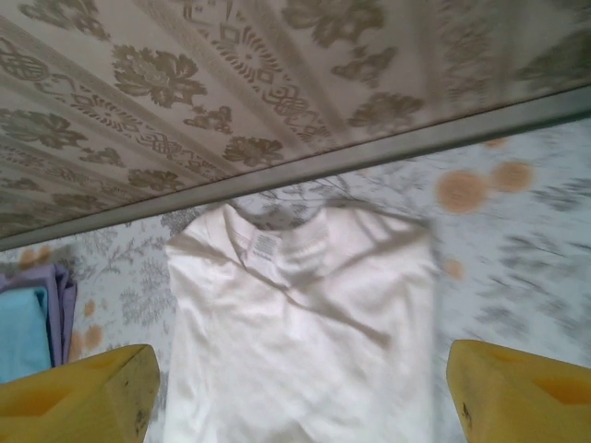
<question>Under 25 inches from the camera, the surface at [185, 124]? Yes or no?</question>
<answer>Yes</answer>
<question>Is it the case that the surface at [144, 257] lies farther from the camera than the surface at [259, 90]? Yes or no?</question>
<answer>Yes</answer>
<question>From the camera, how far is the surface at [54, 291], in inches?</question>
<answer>18.3</answer>
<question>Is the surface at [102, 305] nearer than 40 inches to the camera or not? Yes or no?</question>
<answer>Yes</answer>
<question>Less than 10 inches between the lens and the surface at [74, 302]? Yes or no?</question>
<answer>No</answer>
